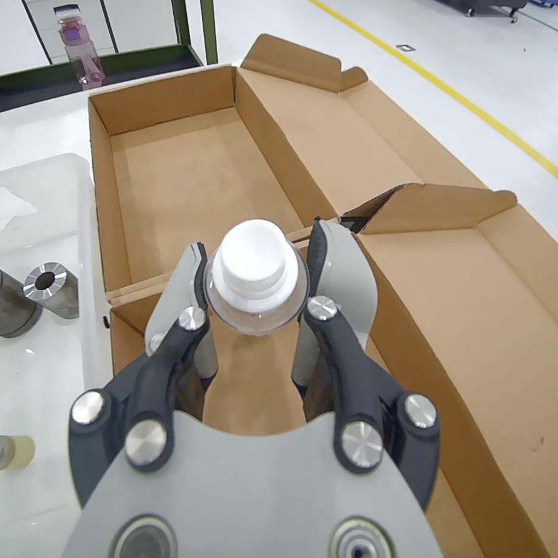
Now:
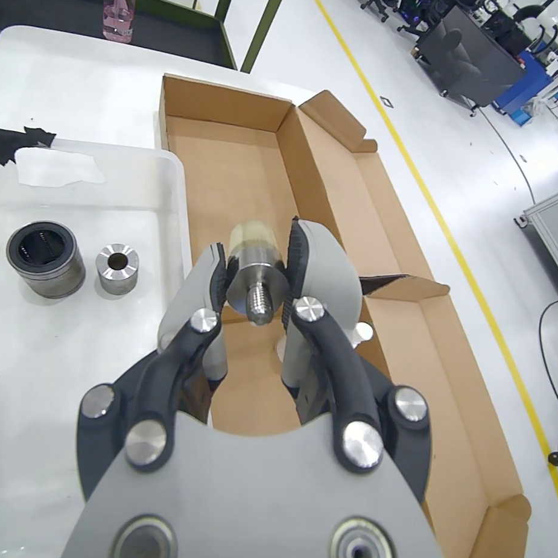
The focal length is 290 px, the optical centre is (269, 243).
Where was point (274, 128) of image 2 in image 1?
[230, 101]
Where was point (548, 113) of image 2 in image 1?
out of view
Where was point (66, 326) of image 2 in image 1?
[27, 362]
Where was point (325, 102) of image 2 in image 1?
[269, 48]
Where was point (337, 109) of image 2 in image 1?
[289, 50]
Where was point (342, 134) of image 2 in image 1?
[312, 77]
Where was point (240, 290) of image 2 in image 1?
moved
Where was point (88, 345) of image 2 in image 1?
[48, 379]
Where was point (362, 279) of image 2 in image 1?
[350, 215]
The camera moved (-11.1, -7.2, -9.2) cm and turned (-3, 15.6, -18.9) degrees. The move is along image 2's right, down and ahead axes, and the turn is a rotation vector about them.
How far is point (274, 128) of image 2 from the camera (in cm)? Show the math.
Match in image 1: (230, 101)
Lens distortion: small
With the camera's turn undone = (230, 101) rotated by (3, -15.6, 18.9) degrees = (201, 54)
Parallax in y = 54 - 128 = -74 px
Pixels from centre = 54 - 243 = -189 px
Depth = (focal length * move down - pixels from centre * move ahead) / parallax = (290 * (-7.2) - (-189) * (-9.2)) / (-74) = (-2088 - 1738.8) / (-74) = -3826.8 / (-74) = 51.7 cm
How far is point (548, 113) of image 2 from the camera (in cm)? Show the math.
Match in image 1: out of view, so can't triangulate
Depth: about 562.6 cm
